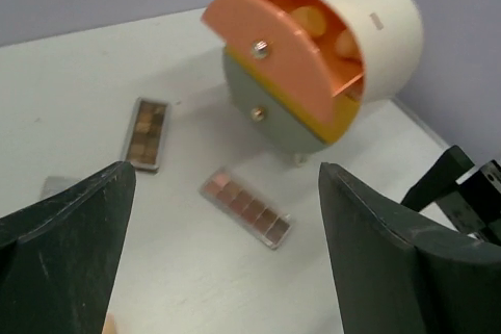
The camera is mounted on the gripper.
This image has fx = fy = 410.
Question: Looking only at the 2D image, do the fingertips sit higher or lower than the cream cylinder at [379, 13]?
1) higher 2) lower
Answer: 2

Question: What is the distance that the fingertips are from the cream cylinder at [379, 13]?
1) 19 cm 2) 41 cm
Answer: 2

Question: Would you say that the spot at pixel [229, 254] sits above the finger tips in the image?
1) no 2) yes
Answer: 1

